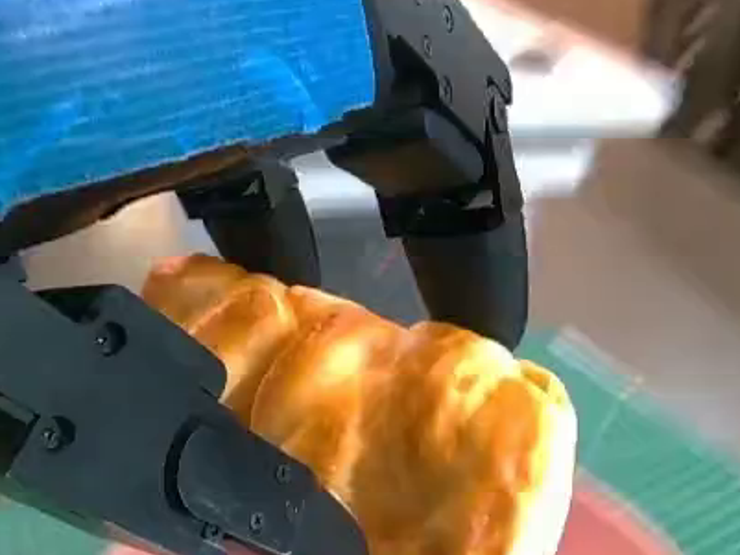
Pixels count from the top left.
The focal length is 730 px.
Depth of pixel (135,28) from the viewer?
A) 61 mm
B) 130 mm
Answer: A) 61 mm
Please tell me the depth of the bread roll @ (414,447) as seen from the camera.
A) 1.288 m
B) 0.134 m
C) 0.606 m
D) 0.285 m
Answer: B) 0.134 m
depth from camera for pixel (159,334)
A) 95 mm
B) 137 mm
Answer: A) 95 mm
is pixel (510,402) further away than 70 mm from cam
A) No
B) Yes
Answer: B) Yes
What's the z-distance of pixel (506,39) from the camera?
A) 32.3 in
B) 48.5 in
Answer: B) 48.5 in
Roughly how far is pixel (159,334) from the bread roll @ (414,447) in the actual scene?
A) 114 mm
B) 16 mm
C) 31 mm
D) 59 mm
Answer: D) 59 mm
